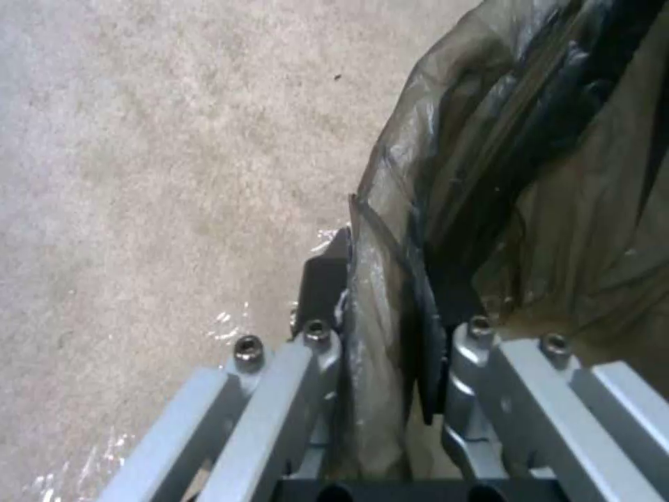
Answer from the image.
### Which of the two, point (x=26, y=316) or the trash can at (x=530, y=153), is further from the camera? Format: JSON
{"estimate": "point (x=26, y=316)"}

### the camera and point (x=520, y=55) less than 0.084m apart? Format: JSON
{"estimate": false}

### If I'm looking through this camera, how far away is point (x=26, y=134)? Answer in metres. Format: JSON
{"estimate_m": 0.397}

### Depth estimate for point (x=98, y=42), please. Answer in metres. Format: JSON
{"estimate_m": 0.458}

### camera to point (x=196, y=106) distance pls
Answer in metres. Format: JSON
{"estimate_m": 0.426}

